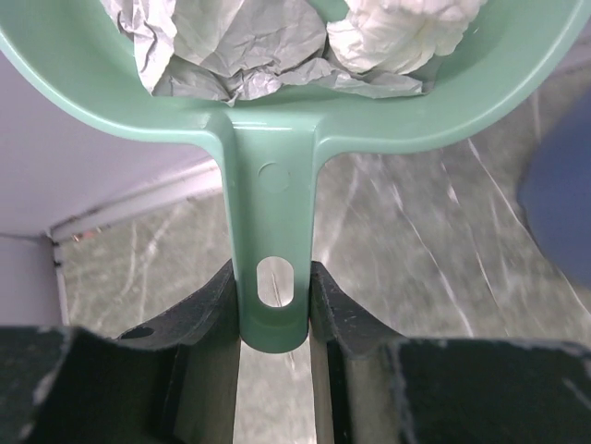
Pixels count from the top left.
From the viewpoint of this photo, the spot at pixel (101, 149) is 14.5 inches away.
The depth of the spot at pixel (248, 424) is 15.8 inches.
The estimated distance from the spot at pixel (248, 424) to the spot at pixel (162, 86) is 15.8 inches.
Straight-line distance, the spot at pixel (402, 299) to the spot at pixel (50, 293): 18.4 inches.
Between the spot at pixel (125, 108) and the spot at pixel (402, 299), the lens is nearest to the spot at pixel (125, 108).
